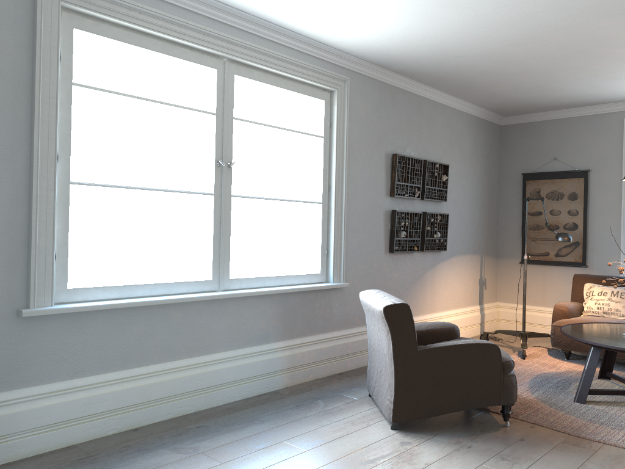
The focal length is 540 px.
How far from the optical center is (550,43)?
4.25 meters

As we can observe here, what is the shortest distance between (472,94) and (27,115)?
14.8 feet

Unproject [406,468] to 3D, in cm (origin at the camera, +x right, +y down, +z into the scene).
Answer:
(49, 123, 281)

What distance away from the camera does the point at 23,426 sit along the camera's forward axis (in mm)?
2812

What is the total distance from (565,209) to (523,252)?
2.40 feet

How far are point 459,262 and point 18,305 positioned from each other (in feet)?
15.6

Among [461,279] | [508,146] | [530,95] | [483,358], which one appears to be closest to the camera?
[483,358]

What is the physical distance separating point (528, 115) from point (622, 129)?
3.50ft

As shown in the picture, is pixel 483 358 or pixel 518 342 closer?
pixel 483 358

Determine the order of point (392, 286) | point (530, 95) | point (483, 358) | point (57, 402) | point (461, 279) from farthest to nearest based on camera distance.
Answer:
point (461, 279) → point (530, 95) → point (392, 286) → point (483, 358) → point (57, 402)

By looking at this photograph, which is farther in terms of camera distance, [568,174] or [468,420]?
[568,174]

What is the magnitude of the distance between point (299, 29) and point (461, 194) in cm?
307

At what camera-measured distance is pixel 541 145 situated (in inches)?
263

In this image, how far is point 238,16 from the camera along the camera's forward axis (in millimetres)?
3789

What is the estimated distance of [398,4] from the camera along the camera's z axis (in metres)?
3.60

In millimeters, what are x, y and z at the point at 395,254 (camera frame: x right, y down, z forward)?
(822, 236, 5342)

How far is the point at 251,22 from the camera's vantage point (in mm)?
3891

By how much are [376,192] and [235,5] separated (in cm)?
215

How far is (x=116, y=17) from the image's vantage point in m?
3.18

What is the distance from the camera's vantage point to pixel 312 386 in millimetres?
4251

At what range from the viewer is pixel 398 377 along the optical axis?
3.32 meters

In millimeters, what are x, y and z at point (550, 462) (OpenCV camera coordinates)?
(1283, 1249, 2921)

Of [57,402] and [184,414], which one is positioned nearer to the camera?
[57,402]
